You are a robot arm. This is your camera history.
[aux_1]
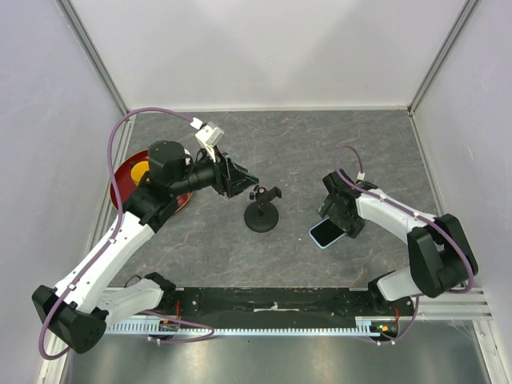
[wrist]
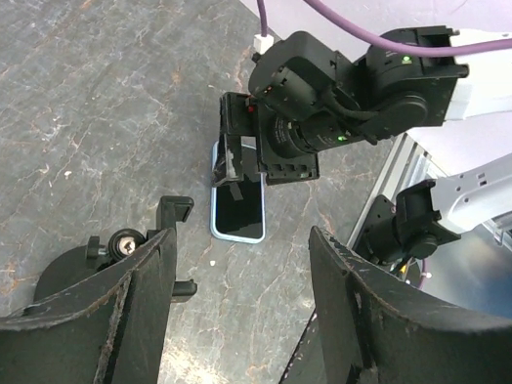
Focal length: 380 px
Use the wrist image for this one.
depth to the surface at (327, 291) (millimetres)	115
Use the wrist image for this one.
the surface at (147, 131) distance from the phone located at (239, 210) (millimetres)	165
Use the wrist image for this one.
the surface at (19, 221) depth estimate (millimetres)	395
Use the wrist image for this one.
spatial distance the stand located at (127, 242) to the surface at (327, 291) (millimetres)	187
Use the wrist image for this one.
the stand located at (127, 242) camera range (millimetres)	265
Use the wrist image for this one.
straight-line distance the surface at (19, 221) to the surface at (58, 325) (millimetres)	400
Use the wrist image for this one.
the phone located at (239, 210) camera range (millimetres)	518
